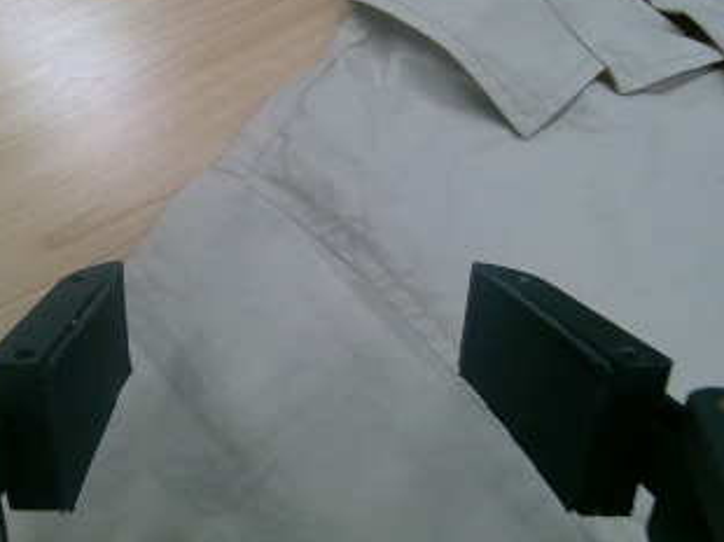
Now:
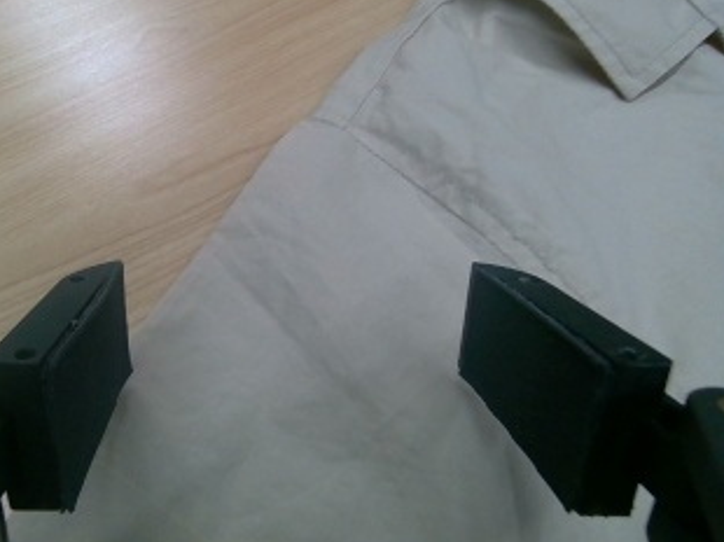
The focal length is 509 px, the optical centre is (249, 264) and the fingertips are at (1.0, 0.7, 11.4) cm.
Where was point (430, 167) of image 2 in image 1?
[323, 214]
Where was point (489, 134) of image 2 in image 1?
[378, 181]
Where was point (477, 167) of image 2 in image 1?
[365, 214]
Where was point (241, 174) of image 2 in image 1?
[144, 226]
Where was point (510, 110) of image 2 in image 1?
[403, 155]
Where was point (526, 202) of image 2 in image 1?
[410, 248]
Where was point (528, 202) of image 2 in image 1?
[412, 248]
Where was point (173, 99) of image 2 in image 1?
[85, 150]
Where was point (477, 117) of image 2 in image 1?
[369, 164]
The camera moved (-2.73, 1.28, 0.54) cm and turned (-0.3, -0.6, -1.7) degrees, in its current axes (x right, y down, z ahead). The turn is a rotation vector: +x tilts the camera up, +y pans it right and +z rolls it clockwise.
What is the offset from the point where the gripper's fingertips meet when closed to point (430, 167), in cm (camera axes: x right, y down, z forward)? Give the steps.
Same point in image 1: (323, 214)
Lens distortion: small
Corrected for the turn = (323, 214) rotated by (0.3, 0.6, 1.7) degrees = (330, 214)
Disparity in x = 330 − 430 = -100 px
Pixels from centre = 330 − 249 = 81 px
Depth = (focal length × move right − pixels from centre × move ahead) ÷ disparity = (509 × (-2.73) − 81 × 0.54) ÷ (-100) = (-1389.57 − 43.74) ÷ (-100) = -1433.31 ÷ (-100) = 14.3 cm
Right of the camera = (x − centre x) × depth ÷ focal length = (430 − 249) × 14.3 ÷ 509 = 5.1 cm
Down from the camera = (y − centre y) × depth ÷ focal length = (167 − 264) × 14.3 ÷ 509 = -2.7 cm
Offset = (right, down, depth) − fingertips = (5.1, -2.7, 14.3) − (1.0, 0.7, 11.4) = (4.1, -3.4, 2.9) cm
Would the fingertips close on that exact spot? no
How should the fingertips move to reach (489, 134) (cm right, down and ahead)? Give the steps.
Same point in image 1: (378, 181)
Lens distortion: small
Corrected for the turn = (378, 181) rotated by (0.3, 0.6, 1.7) degrees = (386, 182)
Disparity in x = 386 − 489 = -103 px
Pixels from centre = 386 − 249 = 137 px
Depth = (focal length × move right − pixels from centre × move ahead) ÷ disparity = (509 × (-2.73) − 137 × 0.54) ÷ (-103) = (-1389.57 − 73.98) ÷ (-103) = -1463.55 ÷ (-103) = 14.2 cm
Right of the camera = (x − centre x) × depth ÷ focal length = (489 − 249) × 14.2 ÷ 509 = 6.7 cm
Down from the camera = (y − centre y) × depth ÷ focal length = (134 − 264) × 14.2 ÷ 509 = -3.6 cm
Offset = (right, down, depth) − fingertips = (6.7, -3.6, 14.2) − (1.0, 0.7, 11.4) = (5.7, -4.3, 2.8) cm
Would the fingertips close on that exact spot? no
